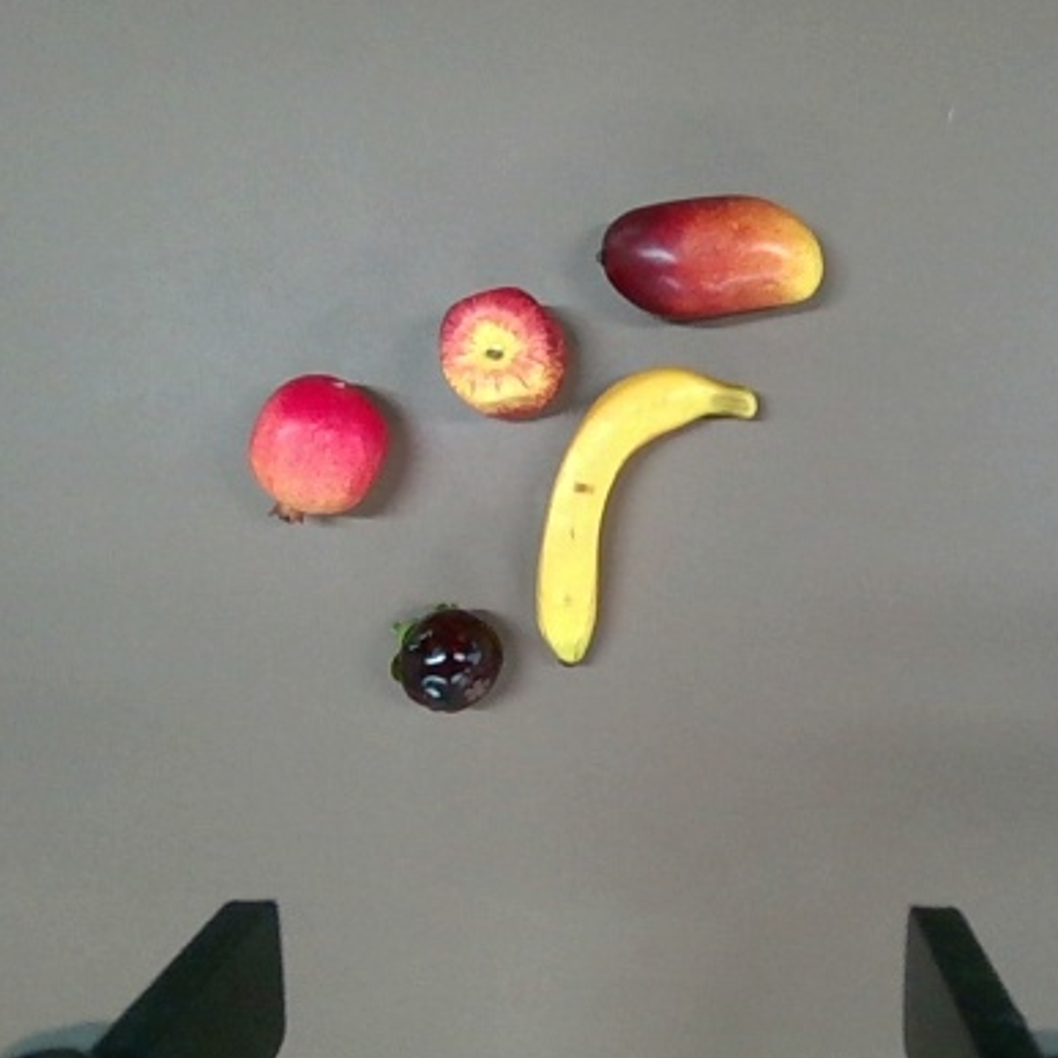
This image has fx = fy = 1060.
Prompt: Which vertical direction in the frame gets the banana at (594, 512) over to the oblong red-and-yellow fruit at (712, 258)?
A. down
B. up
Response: B. up

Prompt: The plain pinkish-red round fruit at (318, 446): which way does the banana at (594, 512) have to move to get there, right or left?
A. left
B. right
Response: A. left

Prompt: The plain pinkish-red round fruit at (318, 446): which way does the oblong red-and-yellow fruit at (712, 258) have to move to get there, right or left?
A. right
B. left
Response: B. left

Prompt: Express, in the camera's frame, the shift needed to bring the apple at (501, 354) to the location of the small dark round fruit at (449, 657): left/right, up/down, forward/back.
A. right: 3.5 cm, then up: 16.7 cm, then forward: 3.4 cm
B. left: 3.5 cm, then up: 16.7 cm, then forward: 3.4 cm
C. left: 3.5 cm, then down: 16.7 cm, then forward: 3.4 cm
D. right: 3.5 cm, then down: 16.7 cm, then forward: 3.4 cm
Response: C. left: 3.5 cm, then down: 16.7 cm, then forward: 3.4 cm

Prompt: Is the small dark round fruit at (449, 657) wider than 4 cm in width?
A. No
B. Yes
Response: B. Yes

